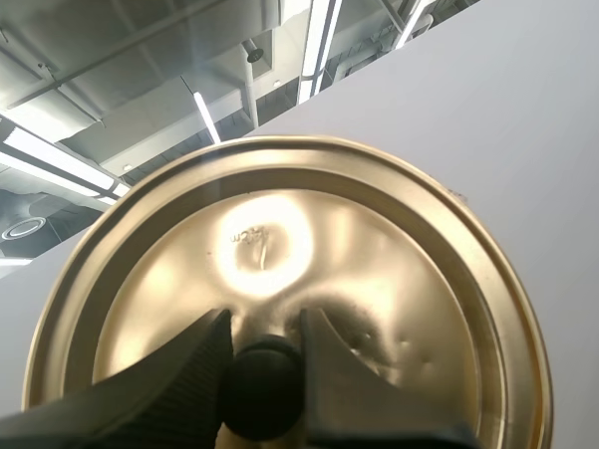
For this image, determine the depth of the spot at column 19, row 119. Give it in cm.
about 168.2 centimeters
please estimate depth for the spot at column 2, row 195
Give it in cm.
about 213.1 centimeters
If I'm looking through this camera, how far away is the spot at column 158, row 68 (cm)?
about 176.5 centimeters
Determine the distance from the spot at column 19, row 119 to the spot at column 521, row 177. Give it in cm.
about 195.5 centimeters
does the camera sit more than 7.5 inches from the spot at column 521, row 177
yes
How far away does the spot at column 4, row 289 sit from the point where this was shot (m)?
about 0.412 meters
